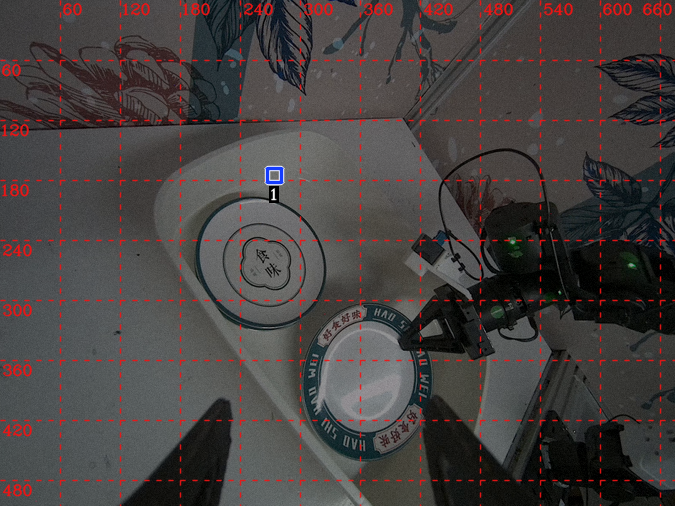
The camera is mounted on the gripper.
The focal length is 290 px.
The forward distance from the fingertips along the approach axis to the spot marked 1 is 15.7 in.
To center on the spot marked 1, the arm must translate left.
